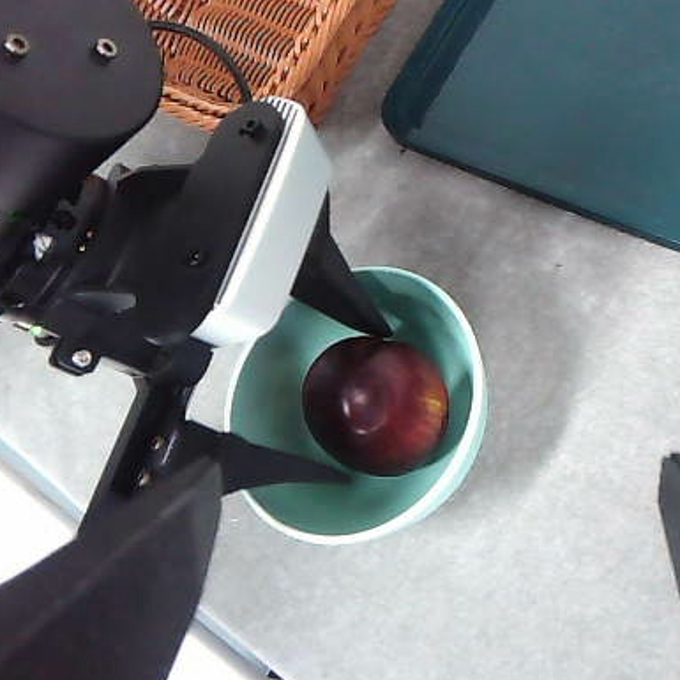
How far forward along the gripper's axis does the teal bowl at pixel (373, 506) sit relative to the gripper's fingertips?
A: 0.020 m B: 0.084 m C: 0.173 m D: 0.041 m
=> C: 0.173 m
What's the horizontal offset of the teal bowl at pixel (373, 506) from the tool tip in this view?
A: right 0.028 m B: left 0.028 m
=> B: left 0.028 m
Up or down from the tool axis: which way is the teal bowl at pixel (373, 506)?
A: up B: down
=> B: down
